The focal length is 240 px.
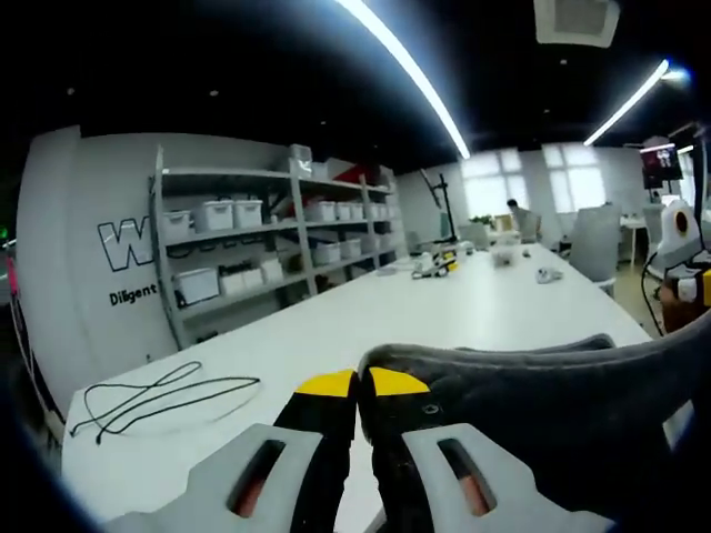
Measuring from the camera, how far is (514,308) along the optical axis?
20.85 inches

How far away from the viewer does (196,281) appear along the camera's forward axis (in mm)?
1695

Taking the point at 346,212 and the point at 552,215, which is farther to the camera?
the point at 552,215

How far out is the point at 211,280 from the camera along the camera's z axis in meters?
1.841

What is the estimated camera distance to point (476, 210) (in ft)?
16.825

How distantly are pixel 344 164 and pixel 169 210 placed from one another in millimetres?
3472

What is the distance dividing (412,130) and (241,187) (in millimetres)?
3129

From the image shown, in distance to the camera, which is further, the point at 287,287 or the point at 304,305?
the point at 287,287

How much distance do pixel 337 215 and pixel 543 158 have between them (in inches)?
207.86

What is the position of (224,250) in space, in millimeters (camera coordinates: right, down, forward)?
(-1509, -145, 2337)

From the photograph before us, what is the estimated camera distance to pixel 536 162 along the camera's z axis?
411.5 centimetres

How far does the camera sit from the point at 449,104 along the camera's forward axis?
3071mm

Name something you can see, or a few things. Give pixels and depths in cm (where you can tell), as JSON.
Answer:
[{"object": "white desk", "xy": [367, 321], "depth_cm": 68.5}, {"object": "towel", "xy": [533, 399]}, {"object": "black cable", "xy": [156, 399]}]

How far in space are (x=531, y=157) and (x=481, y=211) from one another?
6.761 feet

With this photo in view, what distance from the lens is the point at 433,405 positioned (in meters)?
0.070

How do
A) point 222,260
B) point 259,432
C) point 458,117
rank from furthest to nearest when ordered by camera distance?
1. point 458,117
2. point 222,260
3. point 259,432

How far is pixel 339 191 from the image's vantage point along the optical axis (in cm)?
352.9

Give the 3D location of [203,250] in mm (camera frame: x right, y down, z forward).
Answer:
(-1660, -138, 2115)
